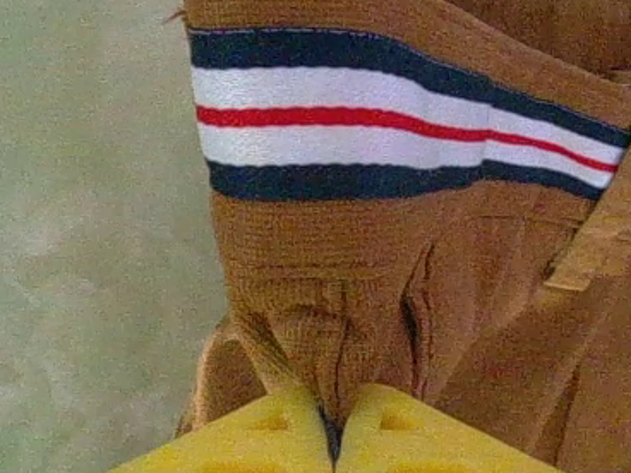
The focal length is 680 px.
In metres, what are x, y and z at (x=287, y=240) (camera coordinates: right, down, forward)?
(-0.004, 0.001, 0.105)

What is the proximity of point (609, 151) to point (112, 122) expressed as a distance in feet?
0.459

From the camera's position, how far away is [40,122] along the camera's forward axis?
154mm

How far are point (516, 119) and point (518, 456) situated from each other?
0.114 m

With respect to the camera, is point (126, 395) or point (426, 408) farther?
point (126, 395)

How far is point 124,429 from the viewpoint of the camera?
0.183m

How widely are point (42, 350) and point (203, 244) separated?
0.047 metres

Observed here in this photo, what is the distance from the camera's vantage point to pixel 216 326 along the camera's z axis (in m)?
0.175

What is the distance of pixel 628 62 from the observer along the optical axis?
21.9 cm

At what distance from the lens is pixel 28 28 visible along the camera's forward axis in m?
0.147

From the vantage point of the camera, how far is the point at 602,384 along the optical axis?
237mm

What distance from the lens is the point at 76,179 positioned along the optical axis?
0.527 feet

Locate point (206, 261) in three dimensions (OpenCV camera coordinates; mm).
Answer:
(-29, 6, 181)

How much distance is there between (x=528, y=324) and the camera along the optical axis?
209 mm

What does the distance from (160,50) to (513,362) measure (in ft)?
0.450

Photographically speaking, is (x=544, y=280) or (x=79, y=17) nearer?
(x=79, y=17)

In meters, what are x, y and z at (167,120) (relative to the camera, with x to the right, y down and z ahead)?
(-0.037, -0.029, 0.166)

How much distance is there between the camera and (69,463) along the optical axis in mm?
179

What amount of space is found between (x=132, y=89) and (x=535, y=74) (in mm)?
101

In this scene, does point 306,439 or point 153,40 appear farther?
point 153,40

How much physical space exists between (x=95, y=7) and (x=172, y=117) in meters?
0.031

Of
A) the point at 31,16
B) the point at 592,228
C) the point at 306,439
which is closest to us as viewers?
the point at 306,439

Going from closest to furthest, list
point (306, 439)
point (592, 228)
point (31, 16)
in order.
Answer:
point (306, 439) < point (31, 16) < point (592, 228)
